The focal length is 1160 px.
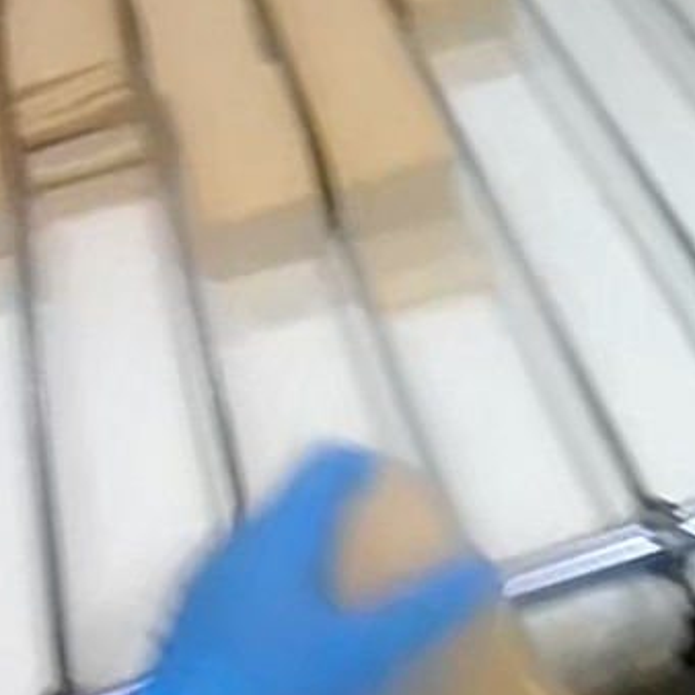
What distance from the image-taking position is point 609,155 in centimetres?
75.8

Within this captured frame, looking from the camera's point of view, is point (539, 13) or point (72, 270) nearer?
point (72, 270)

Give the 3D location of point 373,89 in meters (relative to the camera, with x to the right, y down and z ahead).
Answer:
(0.018, -0.176, 0.778)

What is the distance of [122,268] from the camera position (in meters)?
0.72

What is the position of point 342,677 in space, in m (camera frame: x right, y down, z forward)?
(-0.002, 0.118, 0.426)

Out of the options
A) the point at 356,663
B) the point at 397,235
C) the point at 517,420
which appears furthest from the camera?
the point at 397,235

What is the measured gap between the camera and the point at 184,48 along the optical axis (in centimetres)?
76.9

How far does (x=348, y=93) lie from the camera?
0.78 meters

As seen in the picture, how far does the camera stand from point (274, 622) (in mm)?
432

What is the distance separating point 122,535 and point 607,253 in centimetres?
33.9

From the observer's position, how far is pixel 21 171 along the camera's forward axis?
0.76 meters

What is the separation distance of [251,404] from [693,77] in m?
0.38

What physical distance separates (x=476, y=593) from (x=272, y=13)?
51.8cm

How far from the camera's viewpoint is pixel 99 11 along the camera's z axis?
0.82 metres

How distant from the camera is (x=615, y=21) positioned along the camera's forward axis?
2.639 feet

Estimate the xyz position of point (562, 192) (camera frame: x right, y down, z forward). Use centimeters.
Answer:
(14.2, -10.3, 75.4)

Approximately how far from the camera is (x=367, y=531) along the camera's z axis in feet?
1.46

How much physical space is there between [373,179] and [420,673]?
38.5cm

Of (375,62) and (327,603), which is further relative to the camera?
(375,62)

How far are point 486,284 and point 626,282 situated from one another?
9.1 cm

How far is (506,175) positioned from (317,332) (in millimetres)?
182

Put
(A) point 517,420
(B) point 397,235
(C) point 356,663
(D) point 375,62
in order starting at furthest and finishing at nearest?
1. (D) point 375,62
2. (B) point 397,235
3. (A) point 517,420
4. (C) point 356,663
